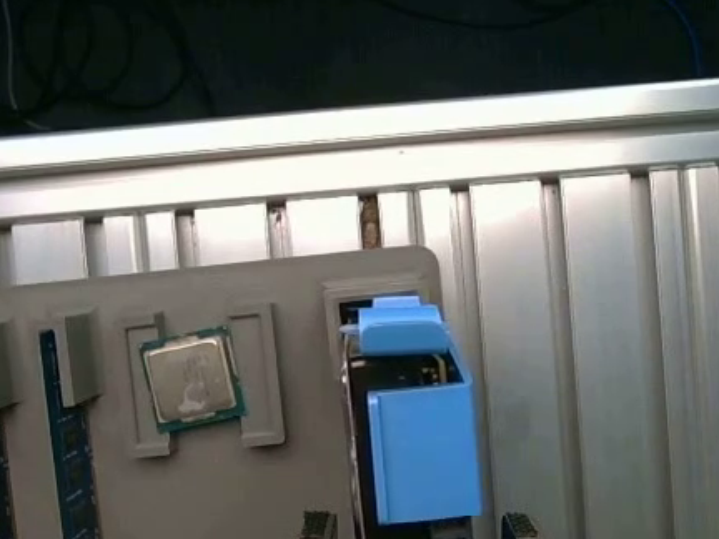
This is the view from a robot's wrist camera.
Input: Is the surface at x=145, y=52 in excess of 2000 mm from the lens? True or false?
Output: false
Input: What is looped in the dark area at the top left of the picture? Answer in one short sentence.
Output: It is a dark cable.
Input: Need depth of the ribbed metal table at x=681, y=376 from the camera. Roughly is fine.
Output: Looks like 284 mm.
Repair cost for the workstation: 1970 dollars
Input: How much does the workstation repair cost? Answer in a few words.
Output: 1970 dollars
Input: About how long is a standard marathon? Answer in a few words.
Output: About 42.2 kilometres
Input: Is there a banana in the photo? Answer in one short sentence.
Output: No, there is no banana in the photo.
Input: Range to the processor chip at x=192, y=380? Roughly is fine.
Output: About 266 mm from the camera.
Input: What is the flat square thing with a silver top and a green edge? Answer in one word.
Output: Processor
